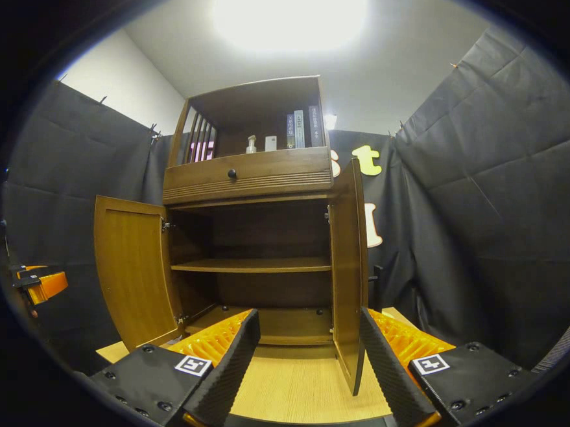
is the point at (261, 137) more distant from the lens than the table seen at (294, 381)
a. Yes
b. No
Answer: a
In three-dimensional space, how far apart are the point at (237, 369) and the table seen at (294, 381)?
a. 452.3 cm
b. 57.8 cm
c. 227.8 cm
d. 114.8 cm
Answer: b
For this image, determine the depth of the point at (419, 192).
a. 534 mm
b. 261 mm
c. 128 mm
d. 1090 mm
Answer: d
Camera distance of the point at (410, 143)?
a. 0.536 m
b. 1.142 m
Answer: b
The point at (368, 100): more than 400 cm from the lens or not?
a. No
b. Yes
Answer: a
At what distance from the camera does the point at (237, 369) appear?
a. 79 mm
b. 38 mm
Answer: a
